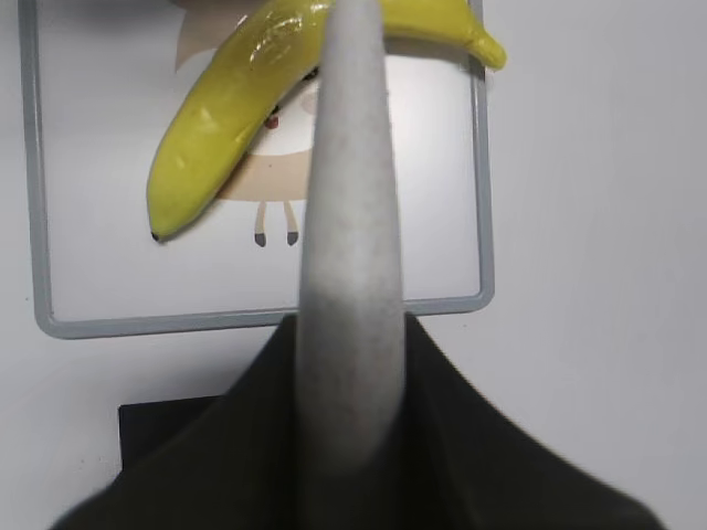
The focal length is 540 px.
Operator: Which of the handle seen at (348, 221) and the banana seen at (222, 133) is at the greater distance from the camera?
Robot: It's the banana.
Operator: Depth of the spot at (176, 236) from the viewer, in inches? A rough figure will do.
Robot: The spot at (176, 236) sits about 10 in away.
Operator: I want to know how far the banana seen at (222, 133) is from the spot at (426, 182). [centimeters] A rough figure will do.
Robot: Looks like 10 cm.
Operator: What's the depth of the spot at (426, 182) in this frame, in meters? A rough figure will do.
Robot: Its depth is about 0.27 m.
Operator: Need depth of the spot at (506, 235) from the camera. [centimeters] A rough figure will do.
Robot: It's about 28 cm away.
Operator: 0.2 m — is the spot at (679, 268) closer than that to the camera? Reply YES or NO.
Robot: NO
